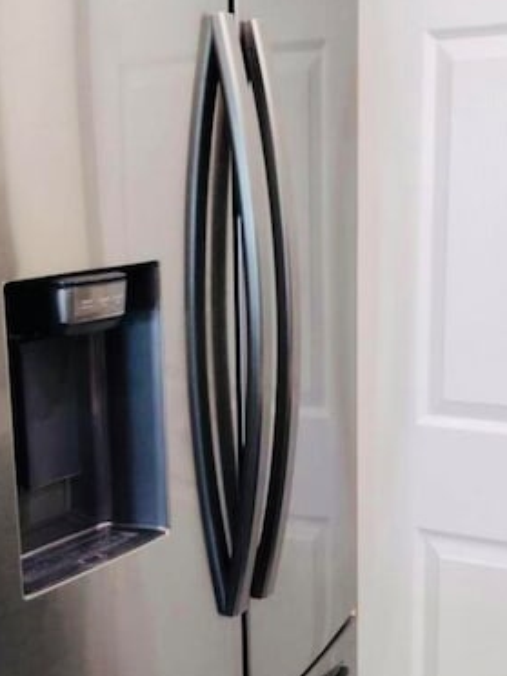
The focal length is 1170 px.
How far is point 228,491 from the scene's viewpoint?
133 cm

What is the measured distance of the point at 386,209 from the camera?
1.78 m

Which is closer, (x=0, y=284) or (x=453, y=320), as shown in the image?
(x=0, y=284)

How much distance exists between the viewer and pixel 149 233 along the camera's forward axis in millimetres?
1197

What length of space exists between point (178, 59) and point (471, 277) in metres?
0.68

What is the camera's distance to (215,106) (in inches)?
49.9

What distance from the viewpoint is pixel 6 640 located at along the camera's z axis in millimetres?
1067

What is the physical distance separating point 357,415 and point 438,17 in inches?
23.4

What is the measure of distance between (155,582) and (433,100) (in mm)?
857

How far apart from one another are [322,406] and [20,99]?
2.36 feet

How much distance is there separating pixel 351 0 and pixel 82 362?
0.71 meters

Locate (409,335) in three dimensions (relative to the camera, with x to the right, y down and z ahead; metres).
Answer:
(0.24, 0.00, 1.79)

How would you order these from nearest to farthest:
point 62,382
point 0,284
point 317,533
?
1. point 0,284
2. point 62,382
3. point 317,533

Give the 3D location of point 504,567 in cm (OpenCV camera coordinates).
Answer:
(38, 35, 178)

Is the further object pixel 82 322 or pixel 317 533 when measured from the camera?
pixel 317 533

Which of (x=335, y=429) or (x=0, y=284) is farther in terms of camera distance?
(x=335, y=429)

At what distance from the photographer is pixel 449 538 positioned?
1815 mm

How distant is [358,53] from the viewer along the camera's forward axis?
68.4 inches

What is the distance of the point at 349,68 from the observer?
1.67m

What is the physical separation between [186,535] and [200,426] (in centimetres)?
12

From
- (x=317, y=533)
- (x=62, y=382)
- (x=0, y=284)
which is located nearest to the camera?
(x=0, y=284)

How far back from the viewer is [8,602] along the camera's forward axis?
1.06m

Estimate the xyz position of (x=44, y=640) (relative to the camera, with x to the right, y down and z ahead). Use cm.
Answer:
(-20, 29, 111)
